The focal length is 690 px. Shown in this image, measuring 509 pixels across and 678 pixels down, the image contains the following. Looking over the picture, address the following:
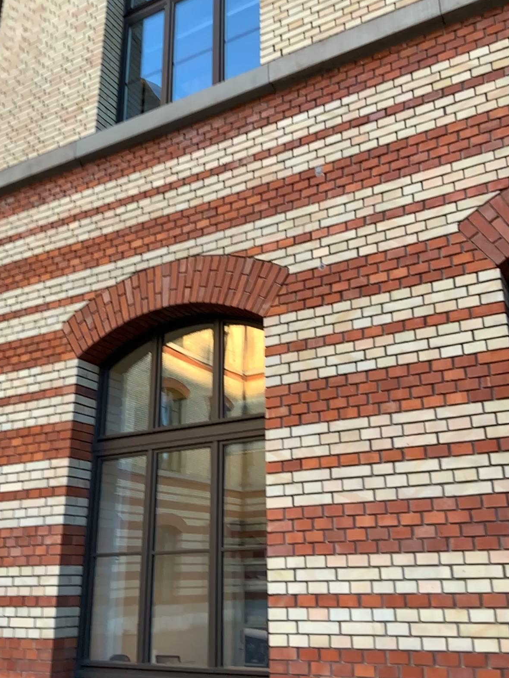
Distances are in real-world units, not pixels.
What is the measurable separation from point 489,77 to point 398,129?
0.64 meters

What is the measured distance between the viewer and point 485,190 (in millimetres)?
4161

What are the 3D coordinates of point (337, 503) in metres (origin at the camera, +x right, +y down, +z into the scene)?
(0.48, 0.97, 4.04)

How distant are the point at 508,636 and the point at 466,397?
1.23 meters

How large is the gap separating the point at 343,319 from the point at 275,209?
3.45 feet

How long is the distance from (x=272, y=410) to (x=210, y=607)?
1.40 m

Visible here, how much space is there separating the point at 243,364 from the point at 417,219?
158cm

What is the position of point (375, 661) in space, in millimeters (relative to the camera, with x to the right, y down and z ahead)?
(647, 1723, 3669)

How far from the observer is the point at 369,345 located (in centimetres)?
424

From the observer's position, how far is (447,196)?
168 inches

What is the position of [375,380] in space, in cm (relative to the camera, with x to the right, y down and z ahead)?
(73, 25, 414)

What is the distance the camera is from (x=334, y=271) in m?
4.52

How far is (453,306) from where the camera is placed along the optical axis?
406cm

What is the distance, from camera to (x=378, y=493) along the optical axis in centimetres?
394

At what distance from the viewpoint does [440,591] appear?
362 centimetres

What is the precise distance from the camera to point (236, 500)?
4734 millimetres

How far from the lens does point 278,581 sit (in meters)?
4.06
